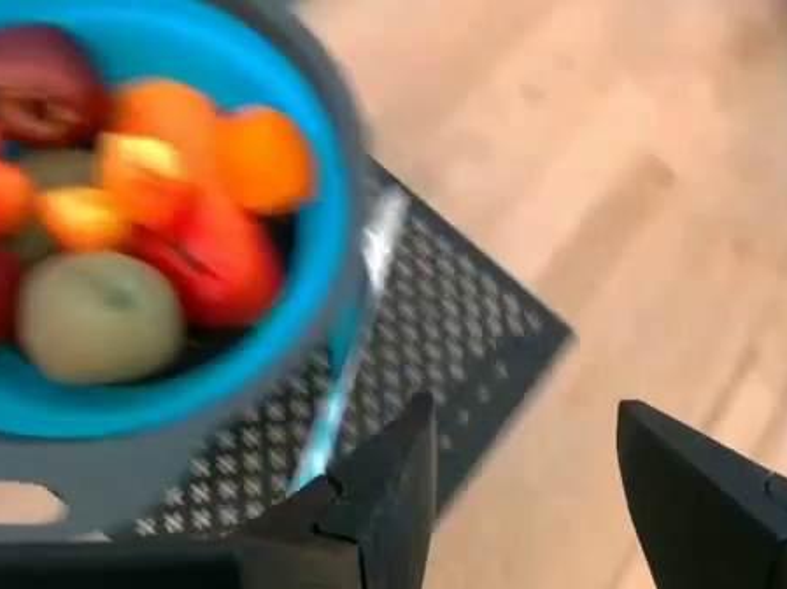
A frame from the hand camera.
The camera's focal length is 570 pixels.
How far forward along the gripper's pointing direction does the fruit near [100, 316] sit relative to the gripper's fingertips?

Around 0.074 meters.

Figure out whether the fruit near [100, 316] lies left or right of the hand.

Left.

